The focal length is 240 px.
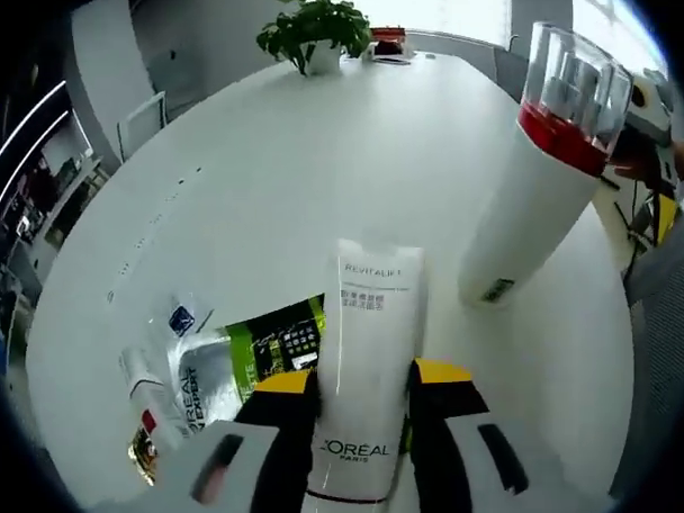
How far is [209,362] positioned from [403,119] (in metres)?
0.402

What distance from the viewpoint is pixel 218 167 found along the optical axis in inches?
12.00

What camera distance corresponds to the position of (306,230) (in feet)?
0.680

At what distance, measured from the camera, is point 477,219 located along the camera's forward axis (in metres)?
0.195

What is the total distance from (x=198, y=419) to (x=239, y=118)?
549 millimetres

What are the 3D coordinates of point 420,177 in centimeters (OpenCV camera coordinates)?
(8.4, -8.6, 23.6)

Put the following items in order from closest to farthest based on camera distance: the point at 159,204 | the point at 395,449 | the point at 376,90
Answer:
the point at 395,449
the point at 159,204
the point at 376,90

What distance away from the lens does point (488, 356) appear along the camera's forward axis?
0.420 ft

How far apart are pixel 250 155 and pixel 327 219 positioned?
0.627 feet

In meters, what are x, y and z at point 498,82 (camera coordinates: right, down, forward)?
(0.922, -1.037, 0.888)

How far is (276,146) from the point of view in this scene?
0.310m

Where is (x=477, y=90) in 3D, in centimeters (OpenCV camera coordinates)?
(38.3, -47.6, 47.2)

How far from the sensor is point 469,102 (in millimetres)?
392

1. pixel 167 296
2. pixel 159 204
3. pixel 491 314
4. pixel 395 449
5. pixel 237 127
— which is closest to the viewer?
pixel 395 449

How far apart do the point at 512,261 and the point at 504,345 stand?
0.073 metres

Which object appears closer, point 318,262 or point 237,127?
point 318,262

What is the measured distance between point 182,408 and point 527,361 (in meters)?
0.256

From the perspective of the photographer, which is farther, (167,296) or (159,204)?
(159,204)

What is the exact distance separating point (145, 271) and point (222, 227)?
11.4 centimetres

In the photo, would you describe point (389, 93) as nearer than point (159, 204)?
No

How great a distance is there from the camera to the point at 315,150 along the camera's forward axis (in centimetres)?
28.8

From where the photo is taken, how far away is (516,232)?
0.086 m

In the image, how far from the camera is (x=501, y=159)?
253 mm
